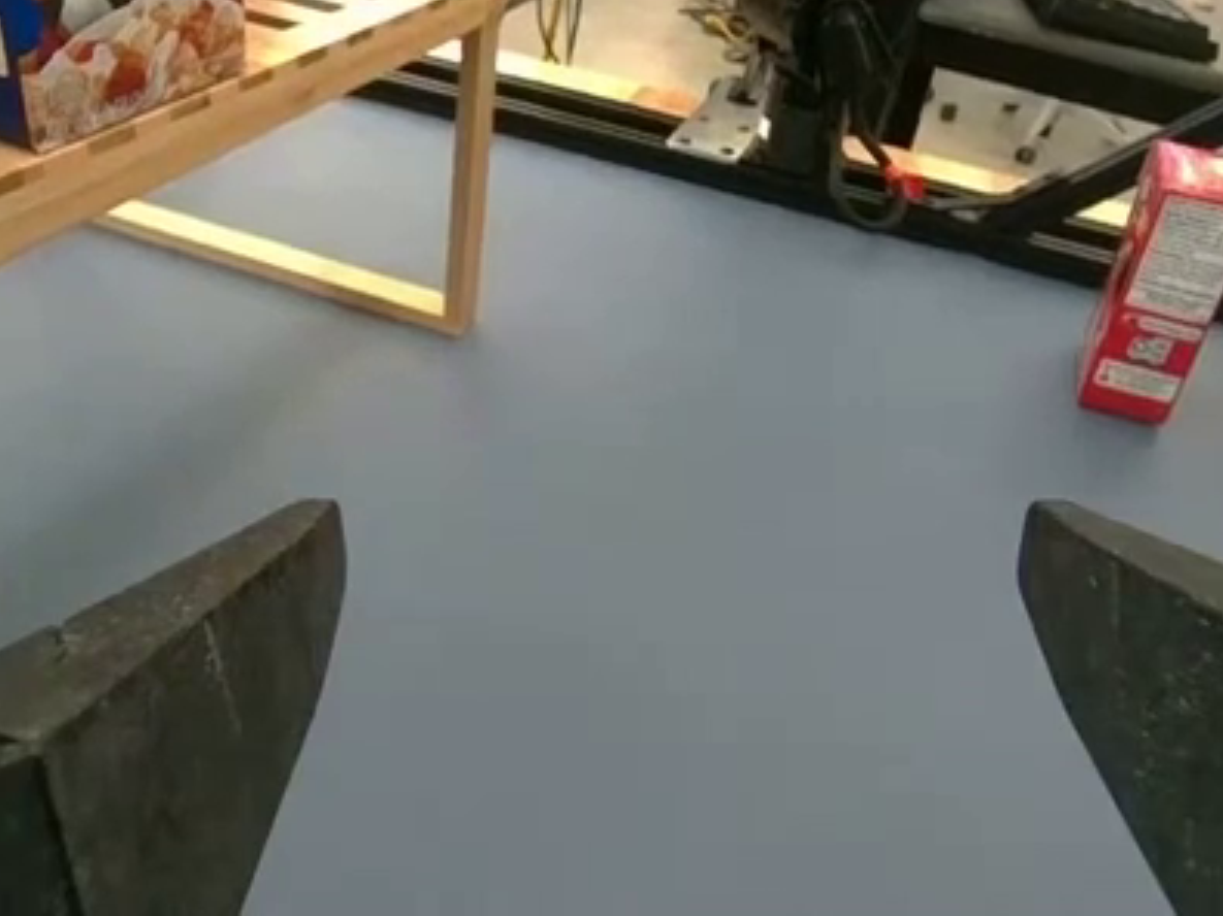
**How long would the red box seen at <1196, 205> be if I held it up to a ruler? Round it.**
13 cm

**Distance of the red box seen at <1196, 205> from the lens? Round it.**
45 cm

